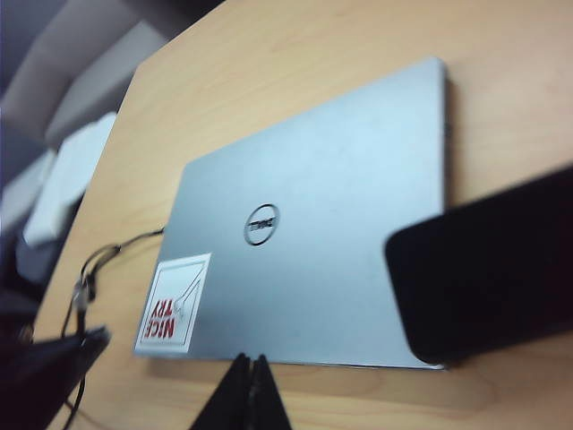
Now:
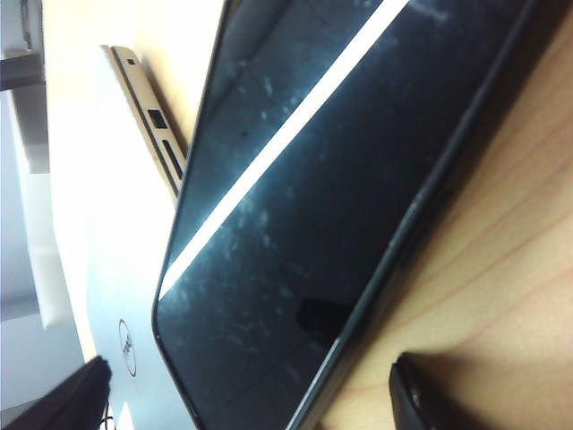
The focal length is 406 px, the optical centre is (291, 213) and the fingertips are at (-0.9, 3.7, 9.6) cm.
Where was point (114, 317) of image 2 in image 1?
[250, 200]
